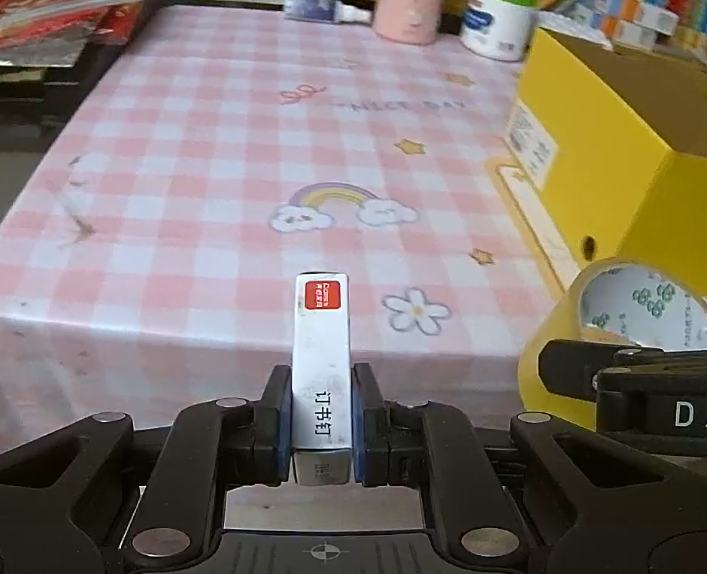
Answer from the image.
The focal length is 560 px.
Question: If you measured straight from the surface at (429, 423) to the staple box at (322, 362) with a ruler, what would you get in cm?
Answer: Approximately 4.4 cm

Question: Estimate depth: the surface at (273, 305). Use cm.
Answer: Approximately 31.9 cm

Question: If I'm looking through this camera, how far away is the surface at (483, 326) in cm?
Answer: Approximately 33.4 cm

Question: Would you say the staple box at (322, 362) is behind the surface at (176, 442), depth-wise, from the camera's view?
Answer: Yes

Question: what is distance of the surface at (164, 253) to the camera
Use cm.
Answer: Approximately 33.5 cm

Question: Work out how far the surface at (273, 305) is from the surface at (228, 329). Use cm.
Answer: Approximately 3.1 cm

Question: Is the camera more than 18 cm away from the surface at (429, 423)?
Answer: No

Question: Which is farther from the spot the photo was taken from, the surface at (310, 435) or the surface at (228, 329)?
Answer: The surface at (228, 329)

